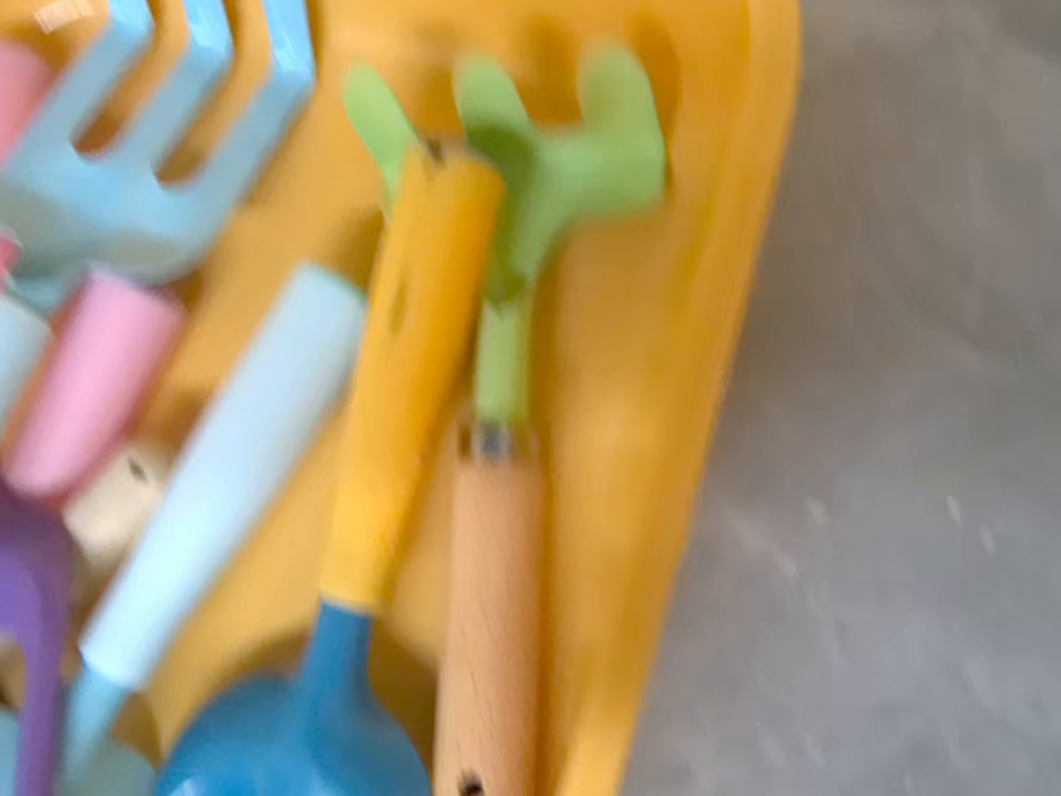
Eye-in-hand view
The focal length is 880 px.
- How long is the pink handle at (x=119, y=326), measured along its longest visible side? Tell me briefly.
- 5.7 centimeters or so.
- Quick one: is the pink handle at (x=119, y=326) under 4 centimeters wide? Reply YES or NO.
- YES
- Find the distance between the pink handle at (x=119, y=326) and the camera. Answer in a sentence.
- The camera is 22.0 centimeters from the pink handle at (x=119, y=326).
